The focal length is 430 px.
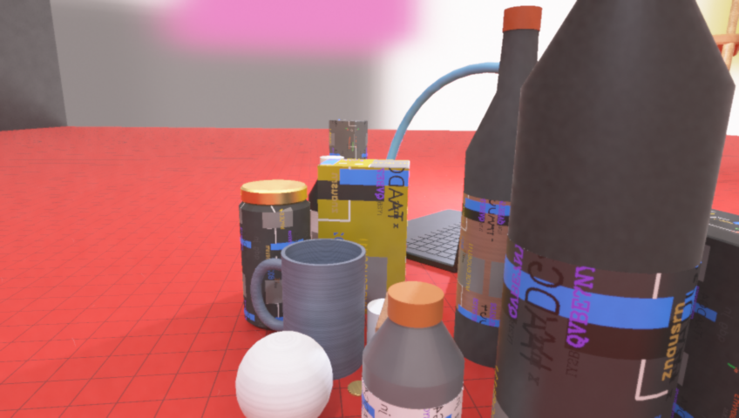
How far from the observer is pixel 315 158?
1968mm

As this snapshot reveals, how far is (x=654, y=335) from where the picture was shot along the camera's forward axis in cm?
18.9

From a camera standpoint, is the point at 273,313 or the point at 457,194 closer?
the point at 273,313

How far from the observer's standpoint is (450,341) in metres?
0.232

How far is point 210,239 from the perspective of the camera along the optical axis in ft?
2.427

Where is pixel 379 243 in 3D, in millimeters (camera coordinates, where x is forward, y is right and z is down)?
(457, 11, 36)

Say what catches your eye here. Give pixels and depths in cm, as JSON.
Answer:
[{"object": "jar", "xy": [267, 233], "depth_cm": 41.0}, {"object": "box", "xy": [368, 215], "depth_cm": 45.1}, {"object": "bottle", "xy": [412, 359], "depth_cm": 21.8}, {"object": "mug", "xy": [321, 298], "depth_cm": 34.2}]

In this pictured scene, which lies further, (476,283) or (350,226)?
(350,226)

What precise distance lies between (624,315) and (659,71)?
10.1 cm

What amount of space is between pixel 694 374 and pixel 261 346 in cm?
25.3

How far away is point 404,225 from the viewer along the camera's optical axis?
0.450 meters

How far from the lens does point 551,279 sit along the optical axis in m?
0.200

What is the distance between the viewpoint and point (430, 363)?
8.58 inches

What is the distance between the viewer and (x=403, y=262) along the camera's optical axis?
0.459 m

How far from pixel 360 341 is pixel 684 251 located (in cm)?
25.6

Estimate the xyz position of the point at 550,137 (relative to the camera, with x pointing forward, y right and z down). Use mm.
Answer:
(192, 80, -32)

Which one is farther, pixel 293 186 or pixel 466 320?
pixel 293 186

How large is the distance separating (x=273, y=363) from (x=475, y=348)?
19.1cm
